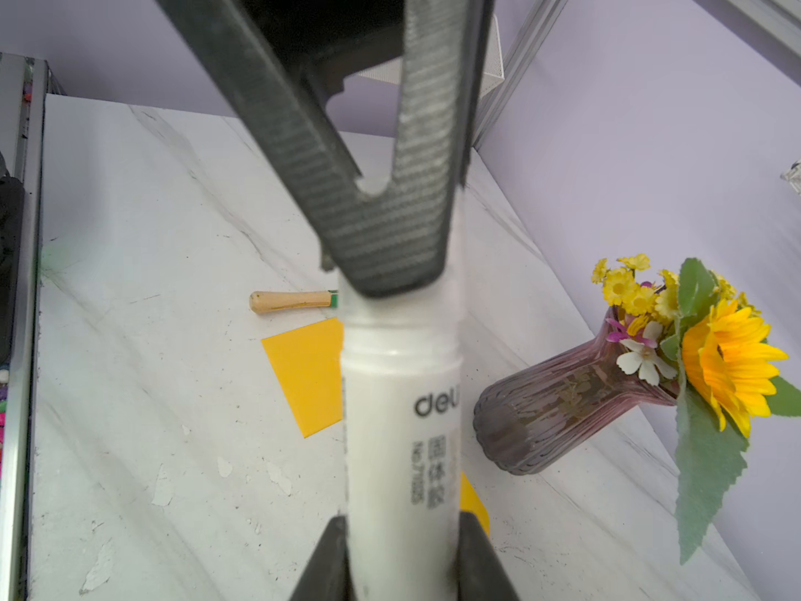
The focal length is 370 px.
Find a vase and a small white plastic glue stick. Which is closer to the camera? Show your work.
Vase: at (547, 408), depth ~ 35.7 cm
Small white plastic glue stick: at (400, 362), depth ~ 6.7 cm
Depths: 6.7 < 35.7
Closer to the camera: small white plastic glue stick
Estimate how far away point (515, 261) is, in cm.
66.2
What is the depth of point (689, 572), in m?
0.459
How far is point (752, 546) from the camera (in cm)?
49.7
